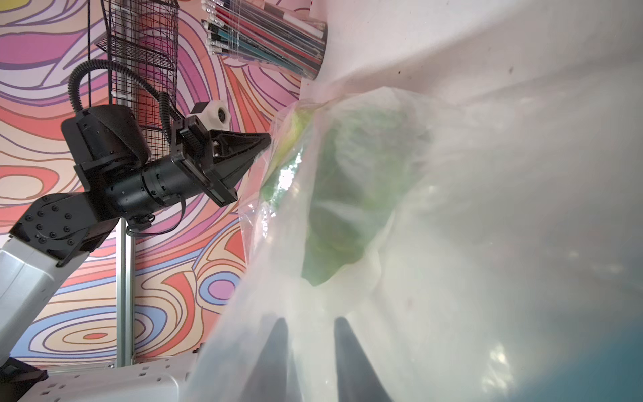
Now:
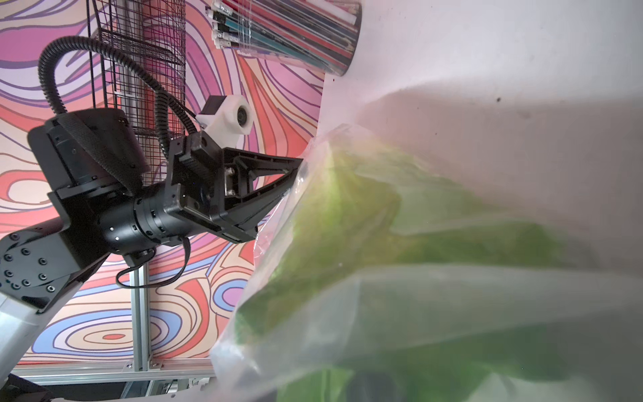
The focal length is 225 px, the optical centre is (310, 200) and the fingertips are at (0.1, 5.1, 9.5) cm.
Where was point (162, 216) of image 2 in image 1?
[165, 177]
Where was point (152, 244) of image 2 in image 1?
[154, 206]
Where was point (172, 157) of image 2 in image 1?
[175, 131]
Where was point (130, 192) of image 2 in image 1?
[139, 163]
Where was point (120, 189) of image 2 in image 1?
[129, 164]
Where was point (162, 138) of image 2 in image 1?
[164, 123]
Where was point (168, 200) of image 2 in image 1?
[174, 153]
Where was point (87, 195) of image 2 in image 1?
[103, 169]
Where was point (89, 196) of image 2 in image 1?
[104, 170]
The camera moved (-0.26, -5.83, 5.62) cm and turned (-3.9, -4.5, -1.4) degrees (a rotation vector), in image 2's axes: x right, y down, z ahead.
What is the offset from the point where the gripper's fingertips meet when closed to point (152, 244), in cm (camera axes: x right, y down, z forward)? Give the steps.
Same point in image 1: (154, 206)
Lens distortion: small
With the camera's turn undone = (154, 206) rotated by (3.9, 4.5, 1.4) degrees = (179, 187)
Parallax in y = 187 - 244 = -57 px
Pixels from centre = 187 - 200 = -13 px
Depth = (focal length * move down - pixels from centre * move ahead) / parallax = (225 * (-5.83) - (-13) * 5.62) / (-57) = (-1311.75 - (-73.06)) / (-57) = -1238.69 / (-57) = 21.7 cm
Right of the camera: about -15.2 cm
Down from the camera: about 4.0 cm
From the fingertips = (right, down, depth) - fingertips = (-15.2, 4.0, 21.7) - (0.1, 5.1, 9.5) = (-15.3, -1.1, 12.2) cm
Between the fingers? no
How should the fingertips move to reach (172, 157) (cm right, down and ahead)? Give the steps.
Same point in image 1: (175, 131)
Lens distortion: small
With the camera's turn undone = (175, 131) rotated by (3.9, 4.5, 1.4) degrees = (197, 114)
Parallax in y = 114 - 157 = -43 px
Pixels from centre = 114 - 200 = -86 px
Depth = (focal length * move down - pixels from centre * move ahead) / parallax = (225 * (-5.83) - (-86) * 5.62) / (-43) = (-1311.75 - (-483.32)) / (-43) = -828.43 / (-43) = 19.3 cm
Right of the camera: about -11.8 cm
Down from the camera: about -3.4 cm
From the fingertips = (right, down, depth) - fingertips = (-11.8, -3.4, 19.3) - (0.1, 5.1, 9.5) = (-11.9, -8.5, 9.8) cm
Between the fingers? no
